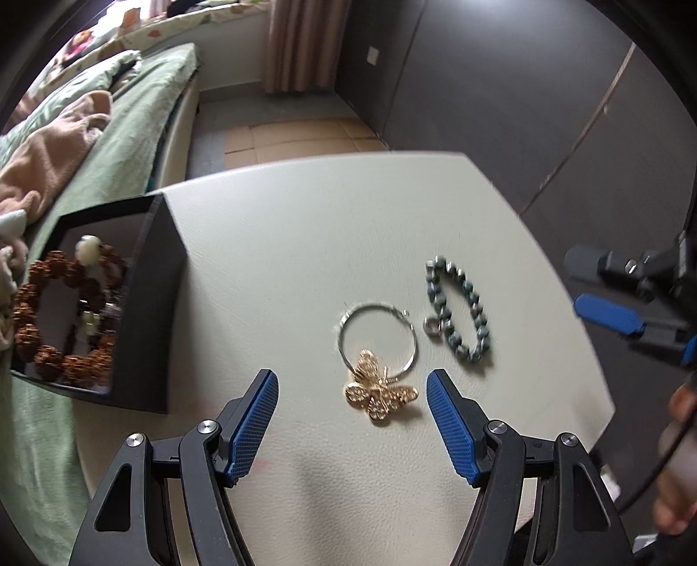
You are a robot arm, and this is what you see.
Prompt: distance from camera to the spot at <540, 431>? Answer in a sentence.
Response: The spot at <540, 431> is at a depth of 14.8 centimetres.

Prompt: the depth at the spot at <452, 309>? Answer in a sentence.
Response: The camera is separated from the spot at <452, 309> by 18.4 centimetres.

Prompt: How much distance separates the camera from the spot at <173, 268>? Answer in a sentence.
Response: Measured from the camera, the spot at <173, 268> is 14.3 centimetres away.

Prompt: Estimate the distance from the camera to the spot at <228, 331>. Answer in a sentence.
Response: The camera is separated from the spot at <228, 331> by 14.9 centimetres.

Prompt: Let me know how far beyond the spot at <510, 346> the spot at <465, 177> sits along the viewing direction. Answer in a sentence.
Response: Depth-wise, the spot at <465, 177> exceeds the spot at <510, 346> by 8.6 centimetres.

Prompt: Estimate the distance from the camera to the spot at <308, 242>. Answer in a sentence.
Response: The scene depth at the spot at <308, 242> is 18.8 centimetres.

